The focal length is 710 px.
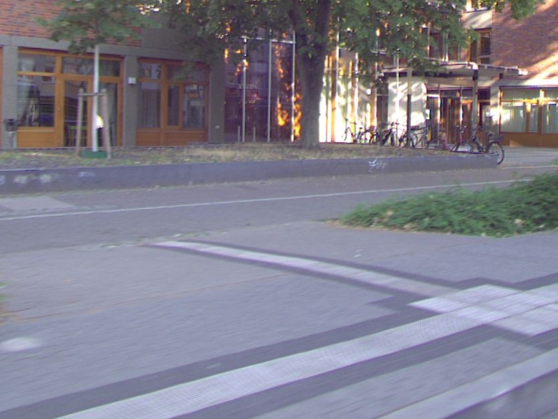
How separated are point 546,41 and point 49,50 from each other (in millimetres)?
24637

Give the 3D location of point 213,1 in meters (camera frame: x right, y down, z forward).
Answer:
(-1.76, -5.37, 18.68)

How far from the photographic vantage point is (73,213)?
31.9 ft

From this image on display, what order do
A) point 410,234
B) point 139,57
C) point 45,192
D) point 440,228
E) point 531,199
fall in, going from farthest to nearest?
point 139,57 → point 45,192 → point 531,199 → point 440,228 → point 410,234

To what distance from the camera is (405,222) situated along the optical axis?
863 cm

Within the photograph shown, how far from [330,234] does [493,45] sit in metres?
32.2

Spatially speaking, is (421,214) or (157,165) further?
(157,165)

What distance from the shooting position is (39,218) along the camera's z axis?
9.24 metres

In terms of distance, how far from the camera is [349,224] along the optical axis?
9.01 meters

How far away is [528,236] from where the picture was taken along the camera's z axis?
733cm

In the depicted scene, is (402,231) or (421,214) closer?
(402,231)

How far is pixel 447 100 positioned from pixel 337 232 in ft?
101

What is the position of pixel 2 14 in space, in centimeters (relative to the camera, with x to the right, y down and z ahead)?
(-810, -547, 2036)

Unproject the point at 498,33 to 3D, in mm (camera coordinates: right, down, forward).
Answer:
(11626, -8917, 36830)

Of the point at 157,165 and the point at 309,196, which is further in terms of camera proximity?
the point at 157,165

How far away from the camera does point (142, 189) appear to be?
1262cm

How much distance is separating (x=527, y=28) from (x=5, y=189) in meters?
30.7

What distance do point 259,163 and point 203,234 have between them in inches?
274

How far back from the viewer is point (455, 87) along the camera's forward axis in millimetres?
39461

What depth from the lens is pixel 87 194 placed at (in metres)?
11.8

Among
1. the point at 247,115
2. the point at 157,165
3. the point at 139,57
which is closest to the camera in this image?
the point at 157,165

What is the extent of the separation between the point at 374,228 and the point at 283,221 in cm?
160

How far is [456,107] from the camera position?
121 feet
